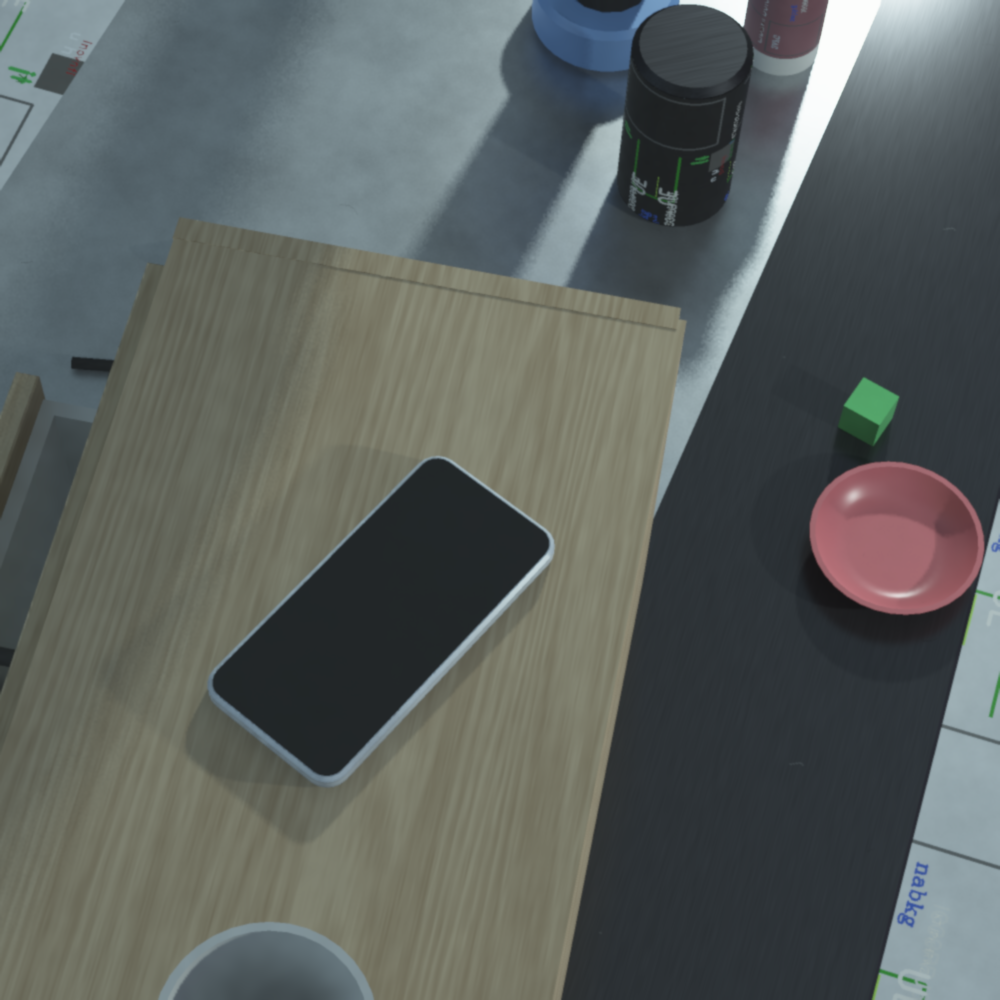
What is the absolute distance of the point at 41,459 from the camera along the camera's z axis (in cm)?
116.9

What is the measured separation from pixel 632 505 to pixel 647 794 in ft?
0.810

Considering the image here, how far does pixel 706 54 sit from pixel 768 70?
15.9 cm

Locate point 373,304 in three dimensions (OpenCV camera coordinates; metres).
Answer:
(-0.055, -0.085, 1.036)

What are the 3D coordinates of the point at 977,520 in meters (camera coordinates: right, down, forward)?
(0.252, 0.011, 1.252)

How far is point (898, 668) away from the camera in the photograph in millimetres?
1227

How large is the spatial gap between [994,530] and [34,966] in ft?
4.531

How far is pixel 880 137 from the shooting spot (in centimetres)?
140.0

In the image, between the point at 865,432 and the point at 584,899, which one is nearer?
the point at 584,899

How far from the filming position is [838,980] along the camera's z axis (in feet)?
3.748

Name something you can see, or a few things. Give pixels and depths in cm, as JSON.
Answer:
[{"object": "phone", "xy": [380, 620], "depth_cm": 95.0}, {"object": "cube", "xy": [868, 411], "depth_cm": 127.8}]

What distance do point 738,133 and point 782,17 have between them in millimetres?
104

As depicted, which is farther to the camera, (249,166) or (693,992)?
(249,166)

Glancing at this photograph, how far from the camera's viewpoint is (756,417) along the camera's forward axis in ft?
4.267

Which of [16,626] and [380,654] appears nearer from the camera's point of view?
[380,654]

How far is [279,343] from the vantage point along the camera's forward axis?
40.34 inches

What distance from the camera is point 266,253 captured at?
1.047 m

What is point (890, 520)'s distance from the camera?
4.153 feet
